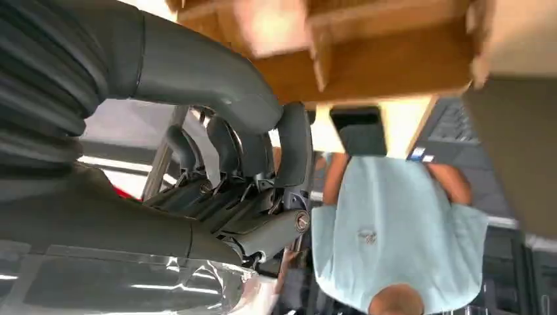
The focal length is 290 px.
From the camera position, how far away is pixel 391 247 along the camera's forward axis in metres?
0.77

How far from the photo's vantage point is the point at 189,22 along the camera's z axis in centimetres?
23.6
